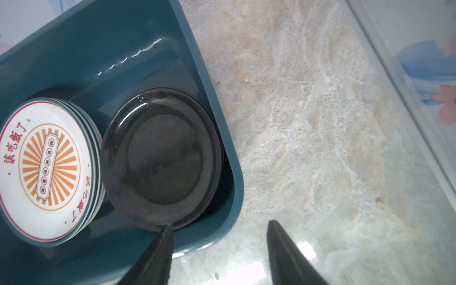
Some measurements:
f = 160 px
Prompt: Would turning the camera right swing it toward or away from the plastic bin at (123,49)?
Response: Away from.

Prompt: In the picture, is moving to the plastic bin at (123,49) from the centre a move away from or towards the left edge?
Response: Towards.

